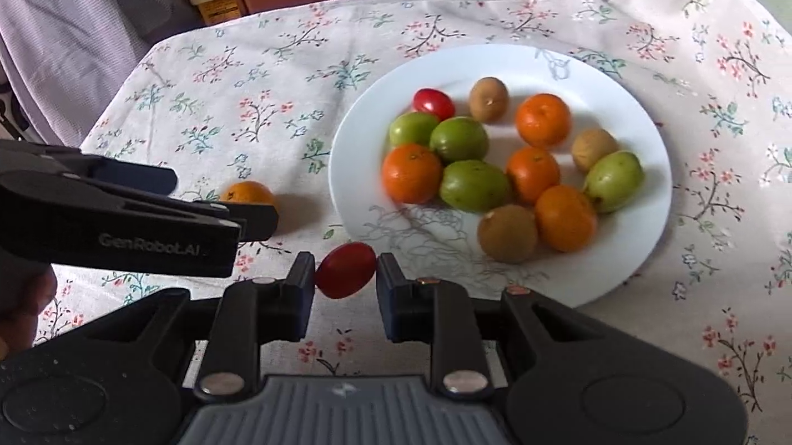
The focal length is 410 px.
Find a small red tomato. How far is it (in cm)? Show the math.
Location: (346, 270)
Opposite edges: (330, 252), (362, 288)
Apparent size = sqrt((362 - 330)^2 + (288 - 252)^2) = 48 px
Actual size: about 1.7 cm
Distance = focal length * actual size / apparent size = 410 * 1.7 / 48 = 14.5 cm
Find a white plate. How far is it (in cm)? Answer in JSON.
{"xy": [643, 126], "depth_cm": 20.5}
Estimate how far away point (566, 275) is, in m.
0.166
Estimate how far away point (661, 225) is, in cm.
16.1
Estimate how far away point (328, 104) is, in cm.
29.9
